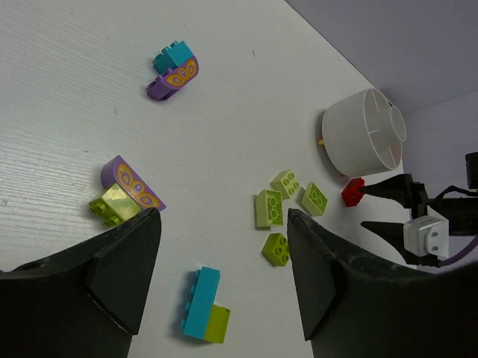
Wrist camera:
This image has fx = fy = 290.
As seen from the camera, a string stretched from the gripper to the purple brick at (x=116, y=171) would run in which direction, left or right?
left
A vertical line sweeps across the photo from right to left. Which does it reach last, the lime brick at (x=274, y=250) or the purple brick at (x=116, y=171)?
the purple brick
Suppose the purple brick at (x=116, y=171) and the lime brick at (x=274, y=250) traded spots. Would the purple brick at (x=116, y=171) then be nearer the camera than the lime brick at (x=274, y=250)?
no
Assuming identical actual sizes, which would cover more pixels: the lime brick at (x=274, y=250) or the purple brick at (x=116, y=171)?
the purple brick
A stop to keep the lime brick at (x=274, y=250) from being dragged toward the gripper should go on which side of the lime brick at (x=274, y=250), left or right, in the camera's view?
left
